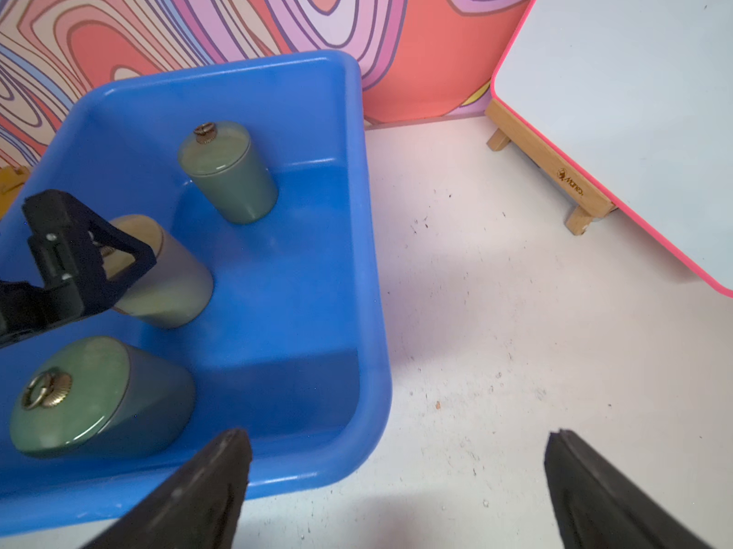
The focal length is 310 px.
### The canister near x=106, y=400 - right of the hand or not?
no

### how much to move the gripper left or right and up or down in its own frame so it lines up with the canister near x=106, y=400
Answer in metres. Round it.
left 0.21 / down 0.09

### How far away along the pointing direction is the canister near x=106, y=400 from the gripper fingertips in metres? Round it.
0.09

